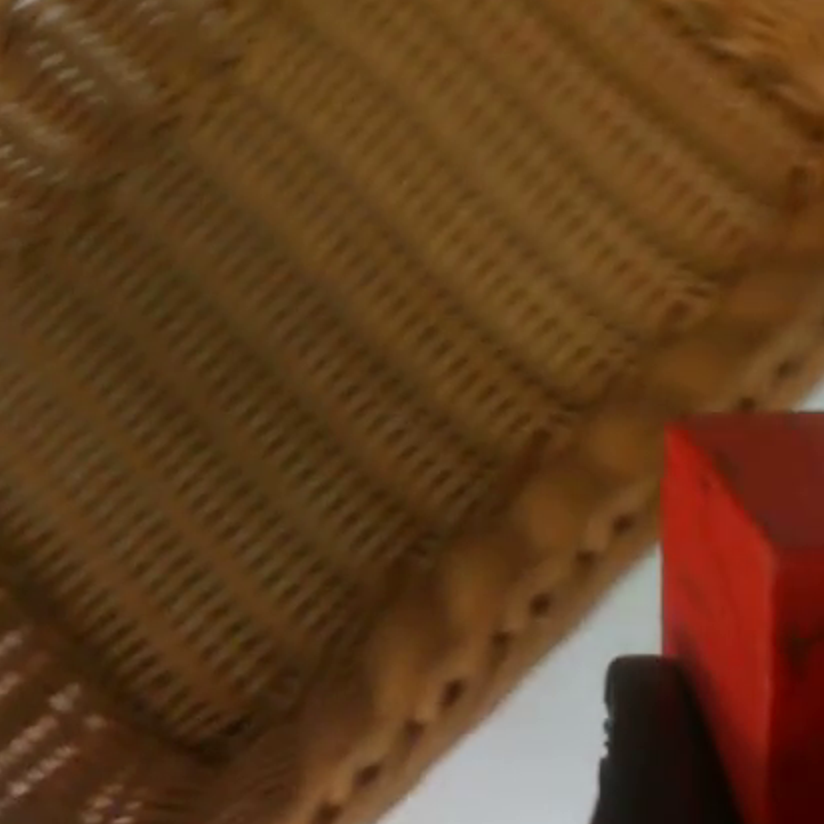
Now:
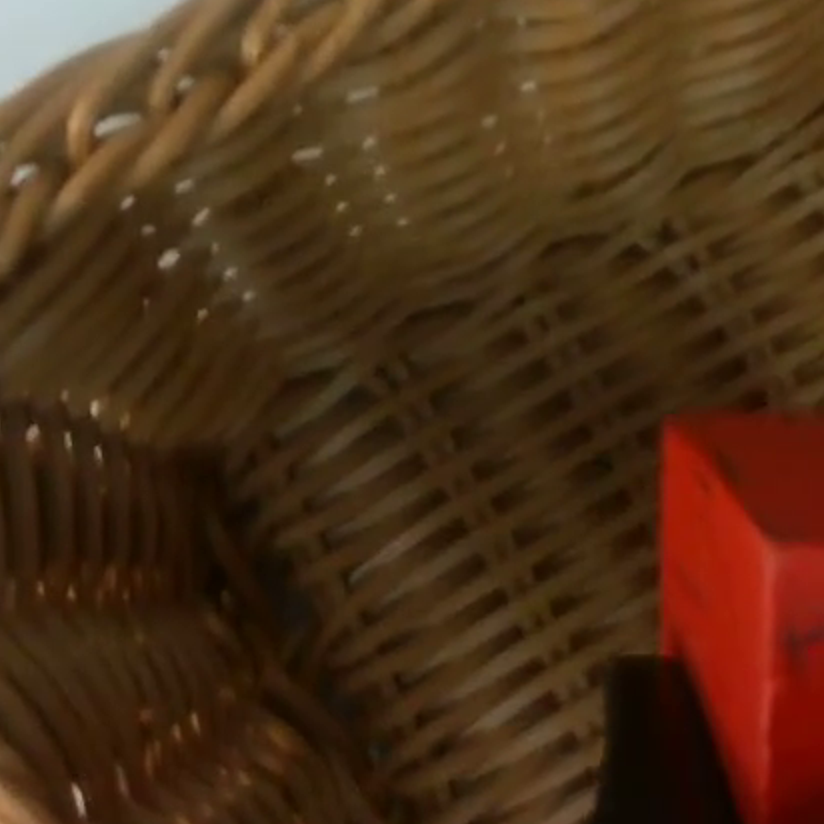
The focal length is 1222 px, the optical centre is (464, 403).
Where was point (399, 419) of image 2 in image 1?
out of view
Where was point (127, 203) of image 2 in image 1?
out of view
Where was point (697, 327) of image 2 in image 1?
[120, 268]
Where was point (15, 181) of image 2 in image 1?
out of view
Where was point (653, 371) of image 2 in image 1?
[101, 299]
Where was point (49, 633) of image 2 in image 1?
out of view
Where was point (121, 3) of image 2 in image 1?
out of view
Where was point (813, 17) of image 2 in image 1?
[102, 92]
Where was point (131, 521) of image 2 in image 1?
out of view
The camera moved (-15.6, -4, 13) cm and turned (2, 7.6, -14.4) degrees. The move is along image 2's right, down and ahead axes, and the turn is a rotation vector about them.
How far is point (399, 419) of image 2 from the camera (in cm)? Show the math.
Match in image 1: out of view, so can't triangulate
Depth by eye: about 17.6 cm
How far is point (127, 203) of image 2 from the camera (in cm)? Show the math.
Match in image 1: out of view, so can't triangulate
Depth by eye: about 13.2 cm
